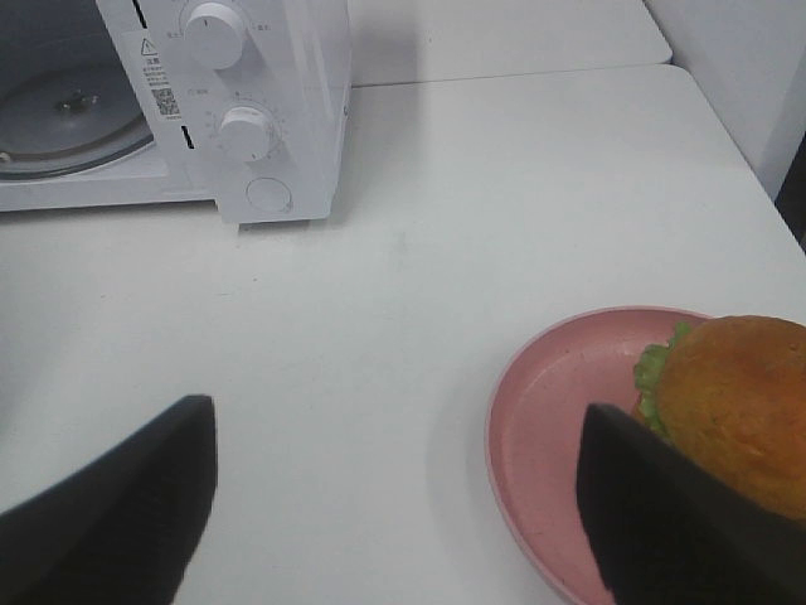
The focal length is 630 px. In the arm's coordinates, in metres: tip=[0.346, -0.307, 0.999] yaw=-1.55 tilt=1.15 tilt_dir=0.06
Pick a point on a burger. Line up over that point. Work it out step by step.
Burger: at (737, 410)
Where the gripper would land: below the image
Error right in the image ≈ 0.142 m
Error up in the image ≈ 0.095 m
Image right, in the arm's axes = (cos(yaw), sin(yaw)) = (cos(-1.55), sin(-1.55)) = (0.021, -1.000)
Image up, in the arm's axes = (-sin(yaw), cos(yaw)) = (1.000, 0.021)
Move = error right × image right + error up × image up = 0.142 × (0.021, -1.000) + 0.095 × (1.000, 0.021) = (0.098, -0.140) m
Goal = tip + move = (0.346, -0.307) + (0.098, -0.140) = (0.444, -0.447) m
Length of the move = √(0.098² + (-0.140)²) = 0.171 m
Lined up to begin with (within 0.02 m)? 0.171 ≥ 0.02, so no
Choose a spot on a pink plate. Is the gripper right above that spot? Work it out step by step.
Pink plate: at (554, 441)
Where the gripper would land: below the image
Error right in the image ≈ 0.077 m
Error up in the image ≈ 0.133 m
Image right, in the arm's axes = (cos(yaw), sin(yaw)) = (cos(-1.55), sin(-1.55)) = (0.021, -1.000)
Image up, in the arm's axes = (-sin(yaw), cos(yaw)) = (1.000, 0.021)
Move = error right × image right + error up × image up = 0.077 × (0.021, -1.000) + 0.133 × (1.000, 0.021) = (0.135, -0.074) m
Goal = tip + move = (0.346, -0.307) + (0.135, -0.074) = (0.481, -0.381) m
Length of the move = √(0.135² + (-0.074)²) = 0.154 m
Lined up (within 0.02 m)? 0.154 ≥ 0.02, so no
